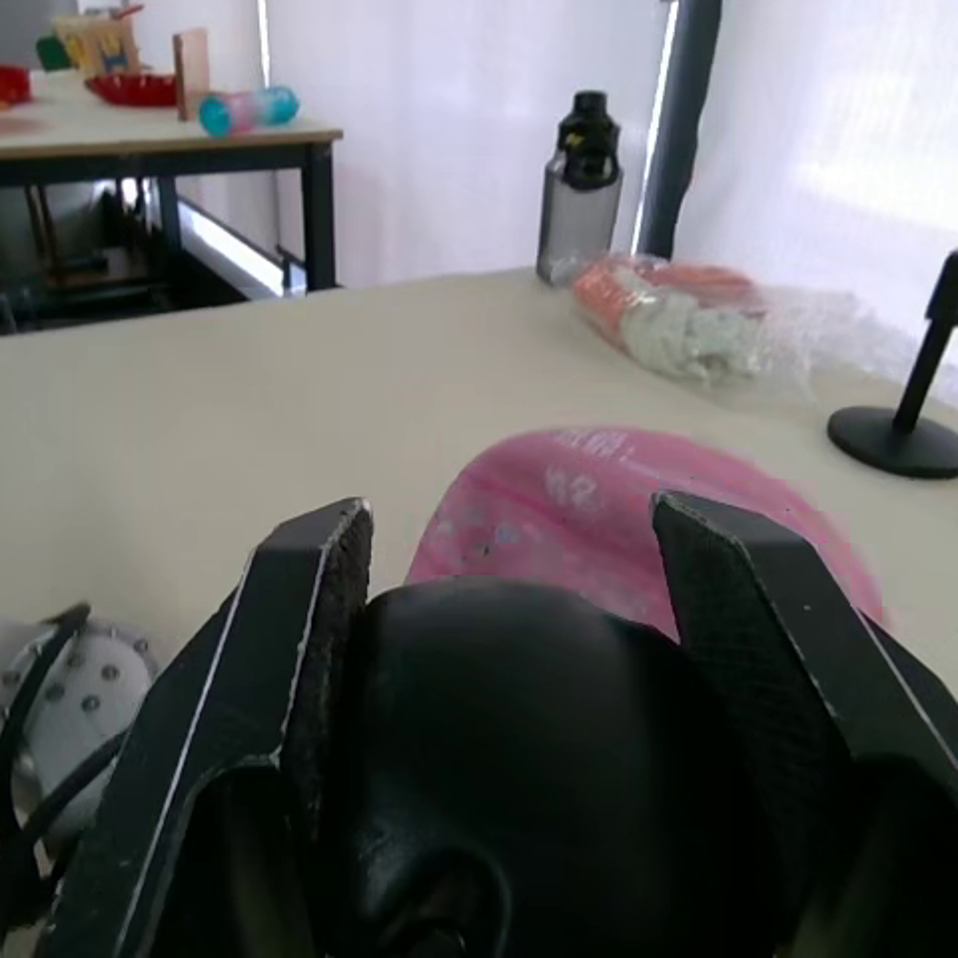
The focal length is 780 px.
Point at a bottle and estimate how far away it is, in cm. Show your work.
Position in the image: (583, 174)
Edges: (546, 185), (619, 192)
Span in the image = √((619 - 546)² + (192 - 185)²) = 73 px
True span ≈ 8.3 cm
Distance = focal length · true span / span in the image = 780 · 8.3 / 73 = 88.7 cm
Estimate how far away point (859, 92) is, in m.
0.837
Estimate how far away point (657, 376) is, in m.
0.721
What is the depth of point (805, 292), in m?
0.692
